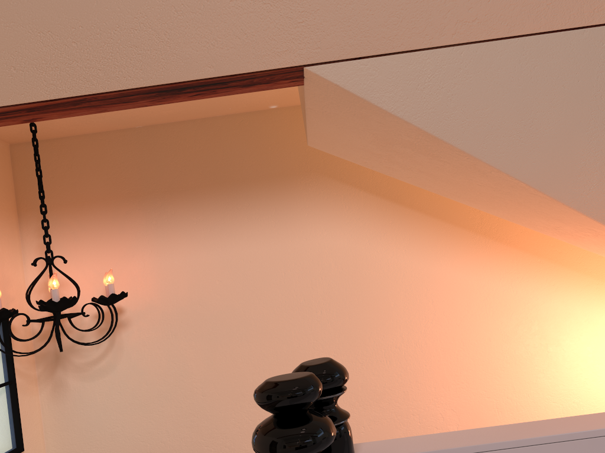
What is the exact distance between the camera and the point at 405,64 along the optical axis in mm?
1334

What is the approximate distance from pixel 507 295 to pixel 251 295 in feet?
4.16

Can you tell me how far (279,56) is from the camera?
129 centimetres

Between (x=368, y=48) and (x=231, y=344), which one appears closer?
(x=368, y=48)

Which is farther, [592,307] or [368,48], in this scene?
[592,307]

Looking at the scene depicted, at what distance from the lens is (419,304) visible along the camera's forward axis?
8.51ft

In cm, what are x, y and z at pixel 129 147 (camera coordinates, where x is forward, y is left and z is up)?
(269, 89, 52)

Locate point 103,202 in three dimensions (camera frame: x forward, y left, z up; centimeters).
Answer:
(266, 102, 23)

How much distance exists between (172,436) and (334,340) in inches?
36.9

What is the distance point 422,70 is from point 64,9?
2.81 feet

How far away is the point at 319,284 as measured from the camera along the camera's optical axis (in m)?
2.61

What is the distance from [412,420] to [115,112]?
2.06 metres

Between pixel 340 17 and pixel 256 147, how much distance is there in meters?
1.48

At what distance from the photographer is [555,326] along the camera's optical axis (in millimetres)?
2570

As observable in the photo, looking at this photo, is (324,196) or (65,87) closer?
(65,87)

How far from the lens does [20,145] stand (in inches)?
106

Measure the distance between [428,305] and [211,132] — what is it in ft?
4.60

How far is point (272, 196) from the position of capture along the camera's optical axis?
8.68 feet

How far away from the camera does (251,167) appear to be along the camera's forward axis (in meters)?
2.66

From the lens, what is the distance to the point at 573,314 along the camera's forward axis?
8.43 ft

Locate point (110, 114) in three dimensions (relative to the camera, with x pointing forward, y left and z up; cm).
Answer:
(247, 91, 63)
